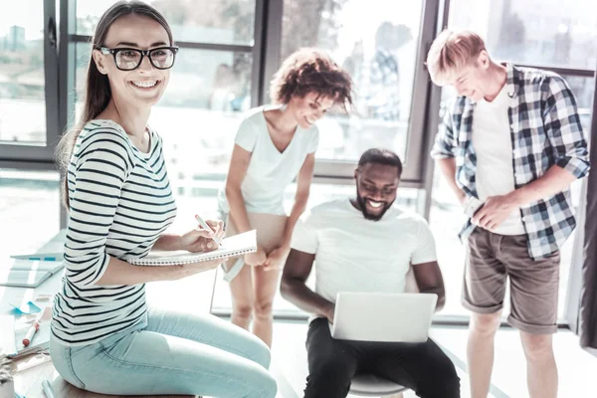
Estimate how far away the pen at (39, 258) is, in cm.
262.3
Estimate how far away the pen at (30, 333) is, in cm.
183.6
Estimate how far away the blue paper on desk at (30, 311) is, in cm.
205.9
